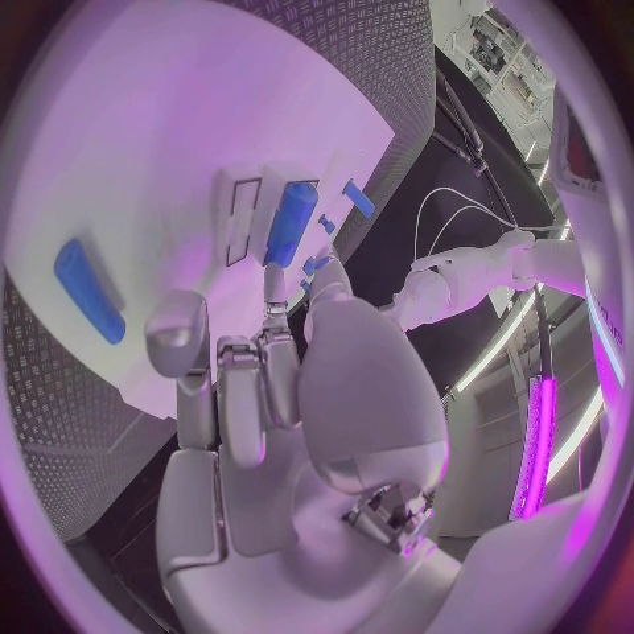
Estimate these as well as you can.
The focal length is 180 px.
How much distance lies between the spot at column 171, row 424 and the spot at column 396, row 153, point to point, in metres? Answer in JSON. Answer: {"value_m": 0.631}
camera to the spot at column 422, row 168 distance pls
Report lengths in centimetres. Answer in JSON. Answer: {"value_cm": 50.6}
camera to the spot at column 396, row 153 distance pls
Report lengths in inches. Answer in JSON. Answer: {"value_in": 11.3}
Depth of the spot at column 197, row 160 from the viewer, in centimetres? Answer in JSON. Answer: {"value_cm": 6.3}
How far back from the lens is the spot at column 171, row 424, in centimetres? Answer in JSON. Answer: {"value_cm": 25.9}
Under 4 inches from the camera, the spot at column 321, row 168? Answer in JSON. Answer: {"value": false}
